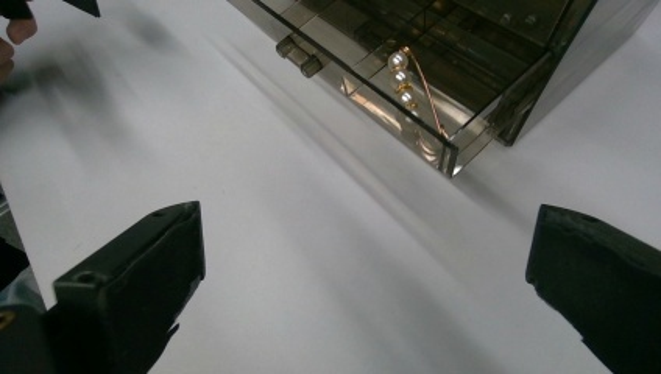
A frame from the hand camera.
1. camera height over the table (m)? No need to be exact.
0.19 m
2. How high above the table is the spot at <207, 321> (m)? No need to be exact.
0.00 m
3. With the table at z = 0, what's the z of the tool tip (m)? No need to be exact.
0.09 m
